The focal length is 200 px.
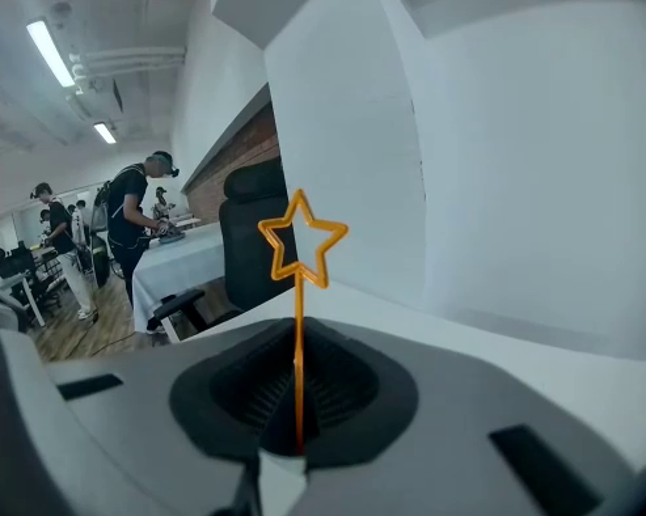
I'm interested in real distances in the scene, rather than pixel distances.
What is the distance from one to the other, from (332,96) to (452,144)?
256 mm

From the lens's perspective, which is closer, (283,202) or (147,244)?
(283,202)

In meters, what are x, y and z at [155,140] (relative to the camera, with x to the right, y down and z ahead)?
(-3.814, -2.569, 3.054)

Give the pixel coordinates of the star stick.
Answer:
(300, 322)

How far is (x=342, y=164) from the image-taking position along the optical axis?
1.246 feet

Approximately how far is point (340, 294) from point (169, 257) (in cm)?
102.9

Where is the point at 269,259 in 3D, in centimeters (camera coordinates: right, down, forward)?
(-23.0, 1.2, 83.3)

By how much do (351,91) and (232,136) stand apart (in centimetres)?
113.4

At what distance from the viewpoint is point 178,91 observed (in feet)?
5.358

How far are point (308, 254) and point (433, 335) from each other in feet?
1.279

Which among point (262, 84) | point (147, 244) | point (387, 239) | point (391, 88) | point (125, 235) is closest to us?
point (391, 88)

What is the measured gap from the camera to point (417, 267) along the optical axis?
34.4 cm

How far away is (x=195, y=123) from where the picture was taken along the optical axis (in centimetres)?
133.1

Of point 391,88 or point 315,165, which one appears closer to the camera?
point 391,88

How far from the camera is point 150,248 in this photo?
121.3 cm

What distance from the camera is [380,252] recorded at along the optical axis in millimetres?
394

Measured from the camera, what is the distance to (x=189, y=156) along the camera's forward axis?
1874 mm

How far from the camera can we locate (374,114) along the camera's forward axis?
11.23 inches
